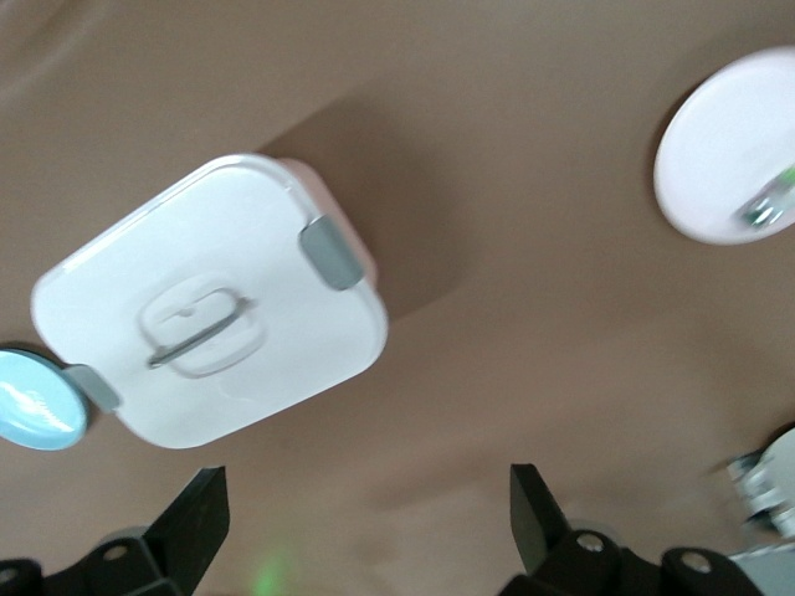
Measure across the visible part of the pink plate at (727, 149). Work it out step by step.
True size ≈ 18.1 cm
Edges: (724, 67), (724, 243)
Size in pixels = 243 − 67 = 176 px
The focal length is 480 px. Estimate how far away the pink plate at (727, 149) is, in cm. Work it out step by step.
Depth = focal length × true size ÷ size in pixels = 480 × 18.1 ÷ 176 = 49.4 cm
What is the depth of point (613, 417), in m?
0.67
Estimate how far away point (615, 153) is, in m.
0.51
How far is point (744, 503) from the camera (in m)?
0.71
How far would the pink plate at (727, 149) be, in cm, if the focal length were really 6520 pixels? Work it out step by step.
Depth = focal length × true size ÷ size in pixels = 6520 × 18.1 ÷ 176 = 670.5 cm
